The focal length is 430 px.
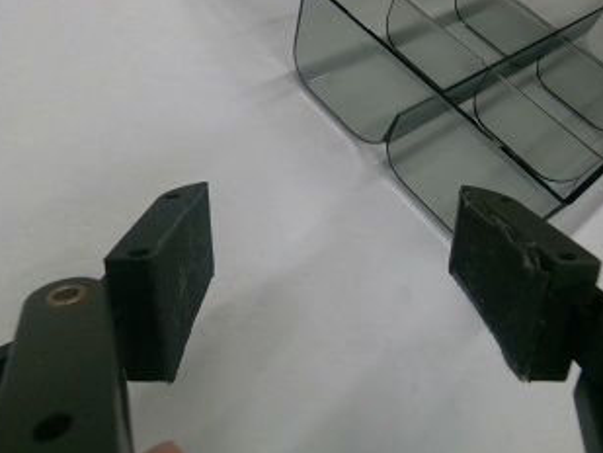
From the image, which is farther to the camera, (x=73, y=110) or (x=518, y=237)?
(x=73, y=110)

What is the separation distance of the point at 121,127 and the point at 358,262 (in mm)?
104

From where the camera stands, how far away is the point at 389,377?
5.25 inches

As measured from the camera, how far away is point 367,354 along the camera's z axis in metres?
0.136

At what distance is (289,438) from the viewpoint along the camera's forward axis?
0.392 feet

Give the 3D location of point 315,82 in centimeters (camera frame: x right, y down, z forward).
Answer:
(0.6, -6.3, 18.6)

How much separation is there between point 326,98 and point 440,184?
0.061 metres

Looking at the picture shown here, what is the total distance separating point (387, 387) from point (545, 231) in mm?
75

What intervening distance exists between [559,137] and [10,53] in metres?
0.249

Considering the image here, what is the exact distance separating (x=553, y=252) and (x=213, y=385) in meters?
0.095

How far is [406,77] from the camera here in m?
0.143

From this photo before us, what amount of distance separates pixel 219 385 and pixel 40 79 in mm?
140

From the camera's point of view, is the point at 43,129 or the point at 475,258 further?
the point at 43,129

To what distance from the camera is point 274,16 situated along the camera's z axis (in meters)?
0.217

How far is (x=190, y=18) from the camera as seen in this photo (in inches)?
8.02

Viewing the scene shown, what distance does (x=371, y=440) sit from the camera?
123 mm

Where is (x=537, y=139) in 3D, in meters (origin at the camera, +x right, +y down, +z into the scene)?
(0.114, -0.042, 0.202)

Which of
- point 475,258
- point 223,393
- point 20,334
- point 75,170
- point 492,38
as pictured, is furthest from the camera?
point 492,38

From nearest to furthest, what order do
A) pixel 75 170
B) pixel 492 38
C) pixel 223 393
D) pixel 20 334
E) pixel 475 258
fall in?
pixel 20 334
pixel 475 258
pixel 223 393
pixel 75 170
pixel 492 38

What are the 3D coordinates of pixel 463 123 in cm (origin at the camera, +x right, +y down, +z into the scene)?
(5.2, -3.3, 13.6)

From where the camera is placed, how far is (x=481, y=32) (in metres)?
0.242

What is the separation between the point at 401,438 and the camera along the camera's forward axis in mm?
125

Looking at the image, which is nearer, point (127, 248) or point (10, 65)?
point (127, 248)
